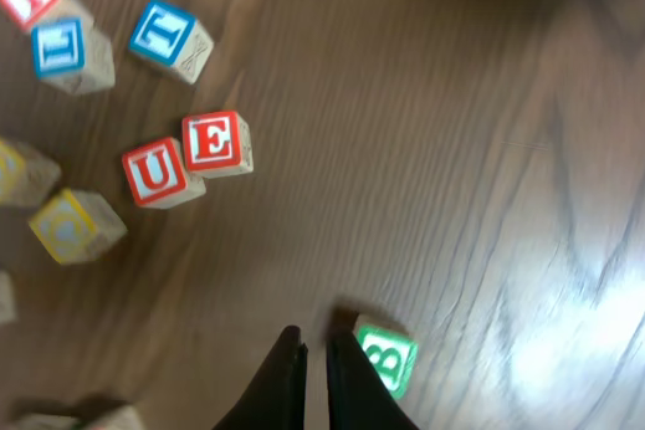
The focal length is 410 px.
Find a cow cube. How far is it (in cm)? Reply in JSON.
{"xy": [78, 226], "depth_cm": 21.6}
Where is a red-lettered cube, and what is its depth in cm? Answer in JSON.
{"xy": [37, 3], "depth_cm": 22.7}
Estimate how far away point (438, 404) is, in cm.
22.5
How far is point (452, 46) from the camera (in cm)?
23.7
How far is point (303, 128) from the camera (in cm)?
24.1
